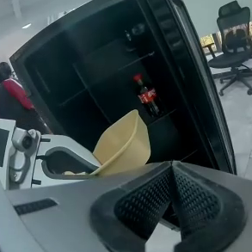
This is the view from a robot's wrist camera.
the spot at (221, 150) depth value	33.4 cm
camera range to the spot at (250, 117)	80.2 cm
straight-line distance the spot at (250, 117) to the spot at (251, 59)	105.8 cm
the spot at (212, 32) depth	133.6 cm
